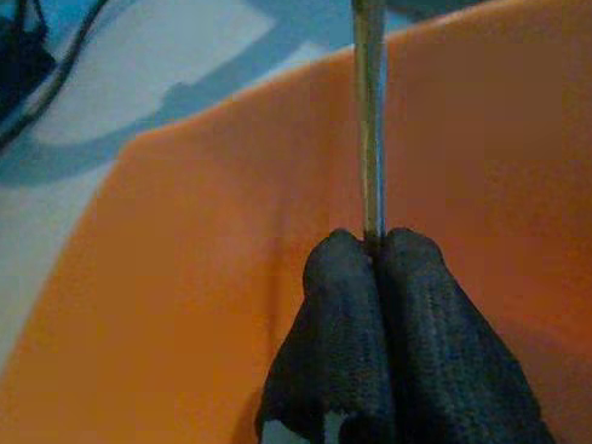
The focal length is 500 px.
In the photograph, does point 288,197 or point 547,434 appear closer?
point 547,434

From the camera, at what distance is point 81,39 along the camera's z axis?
0.351 meters

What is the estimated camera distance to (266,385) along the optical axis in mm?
67

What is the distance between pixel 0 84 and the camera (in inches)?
12.77

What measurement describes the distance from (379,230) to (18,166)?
0.285 metres

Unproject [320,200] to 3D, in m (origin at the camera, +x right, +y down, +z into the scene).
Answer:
(0.006, -0.005, 0.120)

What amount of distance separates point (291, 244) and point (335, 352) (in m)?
0.067

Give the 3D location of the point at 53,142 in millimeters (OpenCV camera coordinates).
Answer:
(-144, -47, 302)

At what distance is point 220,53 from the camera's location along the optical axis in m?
0.270

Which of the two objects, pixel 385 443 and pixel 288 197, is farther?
pixel 288 197

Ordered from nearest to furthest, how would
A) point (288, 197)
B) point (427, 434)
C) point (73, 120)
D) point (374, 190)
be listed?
point (427, 434) < point (374, 190) < point (288, 197) < point (73, 120)

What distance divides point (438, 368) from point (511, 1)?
0.068 m

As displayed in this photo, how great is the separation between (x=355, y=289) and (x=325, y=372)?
1.5cm

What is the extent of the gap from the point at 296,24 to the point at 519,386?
0.758ft

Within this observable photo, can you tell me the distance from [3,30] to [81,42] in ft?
0.153

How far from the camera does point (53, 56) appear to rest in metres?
0.349

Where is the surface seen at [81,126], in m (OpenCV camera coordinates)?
(-0.126, -0.056, 0.297)

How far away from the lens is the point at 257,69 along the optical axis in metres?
0.249

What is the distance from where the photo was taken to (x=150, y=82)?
287 mm

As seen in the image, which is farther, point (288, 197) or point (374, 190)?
point (288, 197)

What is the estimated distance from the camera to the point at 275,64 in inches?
9.59

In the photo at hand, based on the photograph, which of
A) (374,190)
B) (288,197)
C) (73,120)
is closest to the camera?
(374,190)

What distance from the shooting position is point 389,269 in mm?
81
